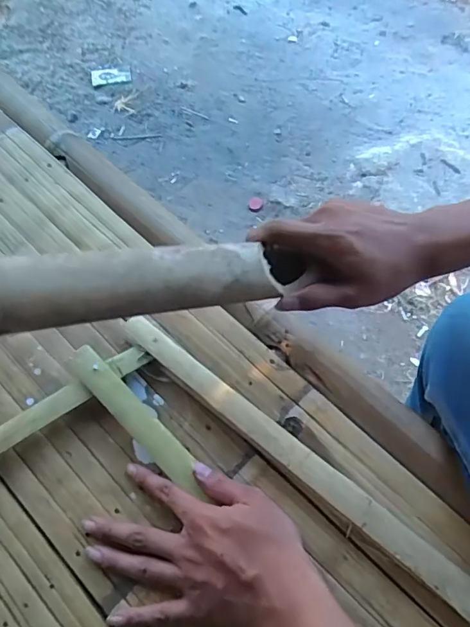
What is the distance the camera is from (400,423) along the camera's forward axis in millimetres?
449

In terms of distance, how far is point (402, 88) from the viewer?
1569 millimetres

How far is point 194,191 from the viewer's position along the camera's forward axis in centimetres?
140.7

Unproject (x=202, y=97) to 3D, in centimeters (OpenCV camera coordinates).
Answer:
(-10.4, -68.9, 155.4)

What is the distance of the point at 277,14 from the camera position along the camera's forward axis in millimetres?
1742

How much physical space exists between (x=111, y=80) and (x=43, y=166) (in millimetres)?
1160

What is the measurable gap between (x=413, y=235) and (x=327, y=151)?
118.6cm

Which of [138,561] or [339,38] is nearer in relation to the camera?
[138,561]

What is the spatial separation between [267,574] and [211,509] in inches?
2.56

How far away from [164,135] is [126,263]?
1.318 m

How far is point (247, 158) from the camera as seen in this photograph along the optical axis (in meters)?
1.452

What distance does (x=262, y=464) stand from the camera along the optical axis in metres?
0.435

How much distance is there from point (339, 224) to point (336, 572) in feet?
0.909

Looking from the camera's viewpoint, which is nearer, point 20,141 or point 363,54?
point 20,141

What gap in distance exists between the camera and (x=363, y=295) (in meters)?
0.372

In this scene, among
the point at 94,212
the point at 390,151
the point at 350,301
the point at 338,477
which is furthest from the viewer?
the point at 390,151

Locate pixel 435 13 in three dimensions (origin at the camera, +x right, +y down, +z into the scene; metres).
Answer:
(0.721, -1.082, 1.752)

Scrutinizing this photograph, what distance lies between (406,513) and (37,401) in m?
0.346

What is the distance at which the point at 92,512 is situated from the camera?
0.418m

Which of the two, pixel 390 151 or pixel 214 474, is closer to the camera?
pixel 214 474

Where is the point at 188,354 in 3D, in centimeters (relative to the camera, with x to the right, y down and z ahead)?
(-4.5, 4.0, 47.1)

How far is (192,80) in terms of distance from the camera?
1.574 m

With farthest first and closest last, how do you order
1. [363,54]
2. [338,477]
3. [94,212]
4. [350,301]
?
[363,54] > [94,212] > [338,477] > [350,301]
